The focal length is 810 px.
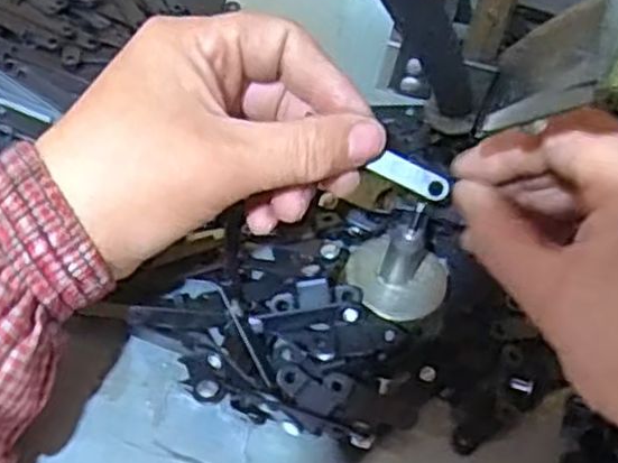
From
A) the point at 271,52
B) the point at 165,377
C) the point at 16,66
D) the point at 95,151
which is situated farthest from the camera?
the point at 16,66

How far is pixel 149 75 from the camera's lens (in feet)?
0.827

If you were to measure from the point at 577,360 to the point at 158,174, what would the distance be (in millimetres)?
137

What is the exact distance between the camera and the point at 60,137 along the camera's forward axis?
249mm

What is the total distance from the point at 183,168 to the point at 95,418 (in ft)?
0.359

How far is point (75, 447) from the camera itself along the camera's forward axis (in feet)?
0.946

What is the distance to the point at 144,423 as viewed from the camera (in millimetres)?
296

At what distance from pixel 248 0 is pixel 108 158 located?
234mm

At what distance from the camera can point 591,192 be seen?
243 mm

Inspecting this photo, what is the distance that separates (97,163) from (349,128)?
82 millimetres

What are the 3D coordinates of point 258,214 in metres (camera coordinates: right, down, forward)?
(-0.018, -0.006, 0.287)

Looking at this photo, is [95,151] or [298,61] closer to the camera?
[95,151]

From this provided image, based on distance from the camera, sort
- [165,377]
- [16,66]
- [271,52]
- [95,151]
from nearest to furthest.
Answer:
[95,151], [271,52], [165,377], [16,66]

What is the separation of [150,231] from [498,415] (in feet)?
0.491

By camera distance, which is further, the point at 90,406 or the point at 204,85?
the point at 90,406

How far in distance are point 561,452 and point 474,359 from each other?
44mm

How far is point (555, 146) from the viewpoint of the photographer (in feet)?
0.836

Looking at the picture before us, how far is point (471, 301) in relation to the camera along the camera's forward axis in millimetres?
336

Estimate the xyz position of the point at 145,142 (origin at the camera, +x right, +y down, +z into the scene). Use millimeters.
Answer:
(-50, -27, 243)

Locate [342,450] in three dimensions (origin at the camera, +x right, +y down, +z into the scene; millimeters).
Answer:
(12, 80, 299)

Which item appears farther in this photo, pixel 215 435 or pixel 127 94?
pixel 215 435

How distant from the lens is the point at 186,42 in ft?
0.854

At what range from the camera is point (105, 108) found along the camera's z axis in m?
0.247
